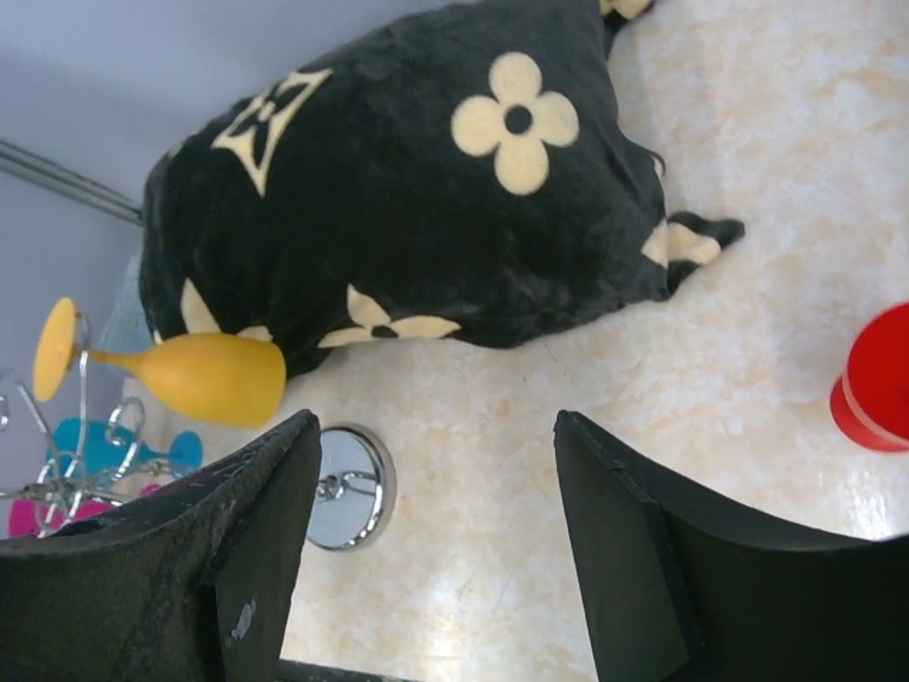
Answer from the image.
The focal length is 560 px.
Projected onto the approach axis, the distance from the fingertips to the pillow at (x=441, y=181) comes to 31.5 cm.
